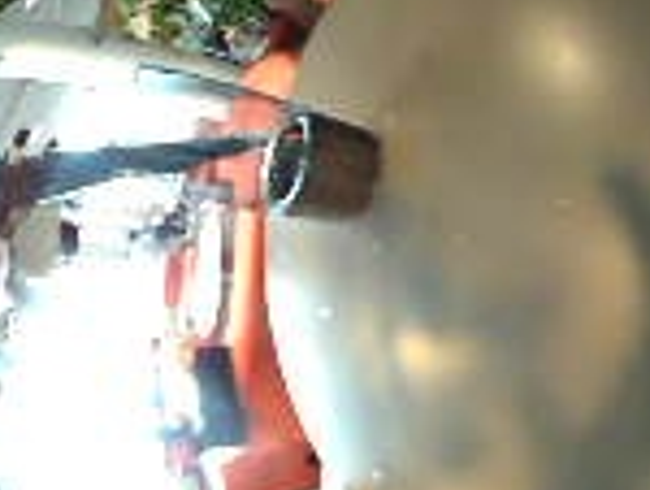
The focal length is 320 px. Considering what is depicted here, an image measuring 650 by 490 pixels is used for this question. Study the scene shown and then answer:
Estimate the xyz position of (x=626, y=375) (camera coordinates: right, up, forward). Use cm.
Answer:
(16.9, -7.1, 12.6)

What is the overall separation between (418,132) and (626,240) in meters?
0.21

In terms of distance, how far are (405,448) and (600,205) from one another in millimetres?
261

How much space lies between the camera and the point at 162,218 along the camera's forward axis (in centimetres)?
503.5

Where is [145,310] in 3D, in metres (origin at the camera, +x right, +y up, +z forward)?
(-2.923, -0.983, 4.891)

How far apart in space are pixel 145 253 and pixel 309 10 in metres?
4.22

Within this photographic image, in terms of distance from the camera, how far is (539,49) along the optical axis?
197mm

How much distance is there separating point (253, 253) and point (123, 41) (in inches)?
105.76

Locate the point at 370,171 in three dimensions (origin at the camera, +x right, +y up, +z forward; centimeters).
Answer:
(4.8, 8.0, 34.5)

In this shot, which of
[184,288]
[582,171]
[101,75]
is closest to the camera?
[582,171]

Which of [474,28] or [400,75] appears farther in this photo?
[400,75]

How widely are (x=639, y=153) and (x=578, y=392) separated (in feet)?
0.50

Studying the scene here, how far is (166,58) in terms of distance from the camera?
2.57m

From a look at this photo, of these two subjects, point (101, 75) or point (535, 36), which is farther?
point (101, 75)

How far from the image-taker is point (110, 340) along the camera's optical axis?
4.60 metres

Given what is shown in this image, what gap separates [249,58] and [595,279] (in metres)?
4.40

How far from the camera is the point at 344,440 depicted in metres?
0.34

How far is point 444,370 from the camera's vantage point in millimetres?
241

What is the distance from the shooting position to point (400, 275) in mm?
299

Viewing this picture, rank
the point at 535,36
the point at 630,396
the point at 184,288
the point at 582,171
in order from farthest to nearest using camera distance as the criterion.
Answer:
the point at 184,288 → the point at 535,36 → the point at 582,171 → the point at 630,396

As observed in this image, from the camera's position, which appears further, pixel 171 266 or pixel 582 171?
pixel 171 266

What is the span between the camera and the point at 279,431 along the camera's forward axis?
3.688 ft

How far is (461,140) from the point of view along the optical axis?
257 mm
